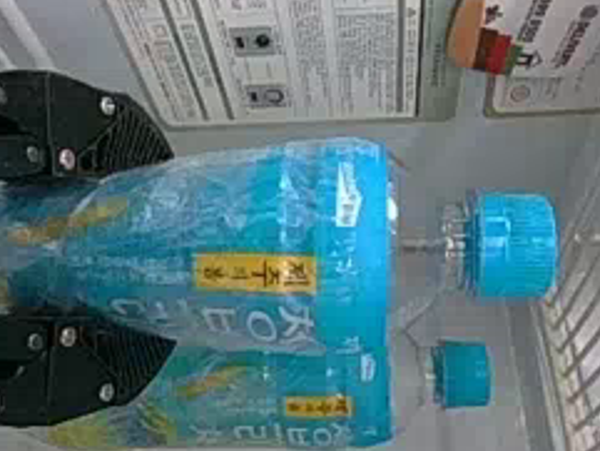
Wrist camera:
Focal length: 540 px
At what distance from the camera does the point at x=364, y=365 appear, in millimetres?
about 225 millimetres
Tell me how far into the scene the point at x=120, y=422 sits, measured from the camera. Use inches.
about 9.5 inches
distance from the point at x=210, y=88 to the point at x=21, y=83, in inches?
about 6.6 inches
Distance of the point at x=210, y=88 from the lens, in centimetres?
about 28.9 centimetres
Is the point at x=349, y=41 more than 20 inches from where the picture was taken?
no
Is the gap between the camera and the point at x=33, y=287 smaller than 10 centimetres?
no
